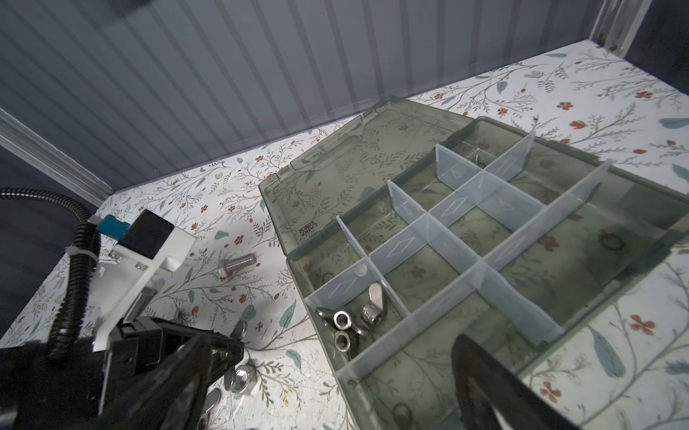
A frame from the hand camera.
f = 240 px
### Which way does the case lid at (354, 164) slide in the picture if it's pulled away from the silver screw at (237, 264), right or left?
right

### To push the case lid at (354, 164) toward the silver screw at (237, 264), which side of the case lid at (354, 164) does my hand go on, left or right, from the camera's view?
right

